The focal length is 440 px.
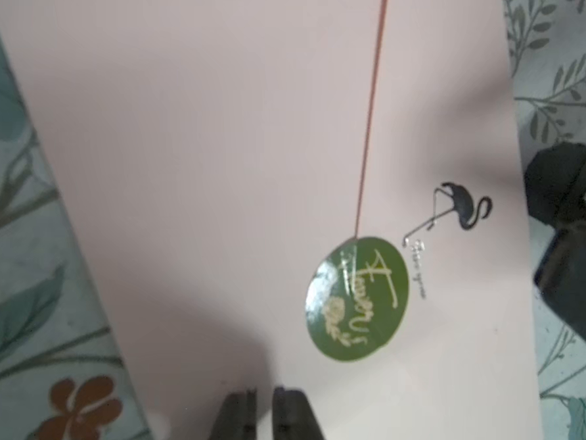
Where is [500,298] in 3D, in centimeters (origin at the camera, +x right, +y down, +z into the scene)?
(5.6, 1.9, 12.6)

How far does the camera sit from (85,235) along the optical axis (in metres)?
0.076

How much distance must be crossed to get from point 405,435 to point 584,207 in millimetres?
75

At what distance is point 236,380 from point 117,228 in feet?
0.125

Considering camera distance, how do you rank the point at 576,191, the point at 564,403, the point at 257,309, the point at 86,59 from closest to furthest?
the point at 86,59
the point at 257,309
the point at 576,191
the point at 564,403

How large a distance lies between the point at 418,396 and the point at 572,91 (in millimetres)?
89

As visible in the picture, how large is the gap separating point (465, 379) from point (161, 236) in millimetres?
91

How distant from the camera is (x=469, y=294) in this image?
0.392ft

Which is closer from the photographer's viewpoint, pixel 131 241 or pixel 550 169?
pixel 131 241

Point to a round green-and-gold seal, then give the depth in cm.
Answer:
(359, 298), 10.2 cm

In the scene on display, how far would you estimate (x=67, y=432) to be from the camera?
0.274 feet

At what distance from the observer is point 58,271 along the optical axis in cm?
7.6

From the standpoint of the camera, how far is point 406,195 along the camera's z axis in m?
0.103

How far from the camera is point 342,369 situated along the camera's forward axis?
104 mm

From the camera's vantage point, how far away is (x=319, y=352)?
100 mm

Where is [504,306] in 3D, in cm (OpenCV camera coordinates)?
(5.8, 2.1, 12.8)

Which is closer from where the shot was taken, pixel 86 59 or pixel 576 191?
pixel 86 59

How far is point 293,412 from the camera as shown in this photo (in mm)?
87
